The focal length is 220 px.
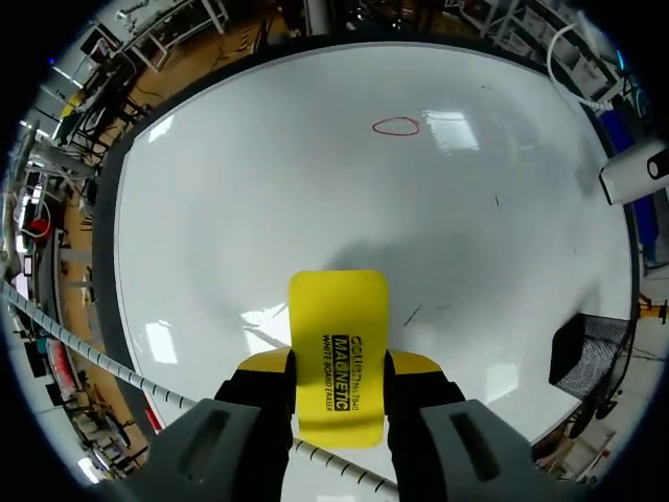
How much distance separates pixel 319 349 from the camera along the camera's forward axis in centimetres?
9.5

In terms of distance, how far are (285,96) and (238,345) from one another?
0.788ft

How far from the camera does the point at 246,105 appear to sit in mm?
180

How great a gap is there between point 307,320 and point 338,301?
0.016 metres

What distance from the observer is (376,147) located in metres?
0.166

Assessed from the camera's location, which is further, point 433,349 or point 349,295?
point 433,349

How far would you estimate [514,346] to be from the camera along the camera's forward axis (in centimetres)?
14.5

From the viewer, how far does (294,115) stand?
174mm

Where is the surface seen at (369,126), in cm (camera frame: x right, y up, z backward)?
(2.6, 11.4, -16.8)

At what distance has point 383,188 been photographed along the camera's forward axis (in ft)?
0.534

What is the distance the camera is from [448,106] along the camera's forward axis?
0.541 feet

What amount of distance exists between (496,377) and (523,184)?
188 mm

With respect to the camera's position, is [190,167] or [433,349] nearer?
[433,349]

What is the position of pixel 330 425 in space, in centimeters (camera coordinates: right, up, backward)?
(-0.5, -8.7, -8.9)

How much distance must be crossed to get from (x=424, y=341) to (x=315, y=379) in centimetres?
9.8

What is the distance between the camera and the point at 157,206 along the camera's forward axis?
7.04 inches

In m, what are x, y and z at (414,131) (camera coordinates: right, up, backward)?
(0.066, 0.110, -0.165)

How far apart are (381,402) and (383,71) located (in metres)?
0.284

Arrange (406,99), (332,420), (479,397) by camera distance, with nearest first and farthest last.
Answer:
(332,420)
(479,397)
(406,99)

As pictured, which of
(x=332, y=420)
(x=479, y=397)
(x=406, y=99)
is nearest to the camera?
(x=332, y=420)

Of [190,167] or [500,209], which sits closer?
[500,209]

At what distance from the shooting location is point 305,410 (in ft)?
0.296
